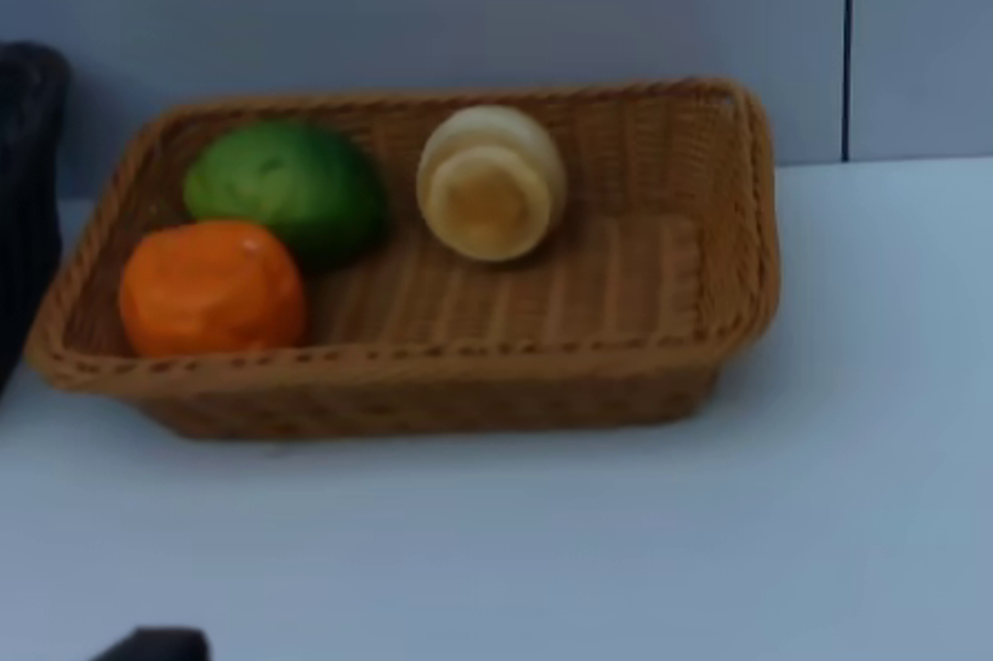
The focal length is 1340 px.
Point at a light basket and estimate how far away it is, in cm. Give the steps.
Position in the image: (426, 386)
Opposite edges: (60, 277), (776, 247)
Apparent size = √((776 - 60)² + (277 - 247)²) = 717 px
True size ≈ 30.2 cm
Distance from the camera = focal length · true size / apparent size = 1340 · 30.2 / 717 = 56.4 cm
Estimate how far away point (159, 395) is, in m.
0.52
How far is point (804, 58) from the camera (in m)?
0.67
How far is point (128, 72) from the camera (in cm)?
67.9
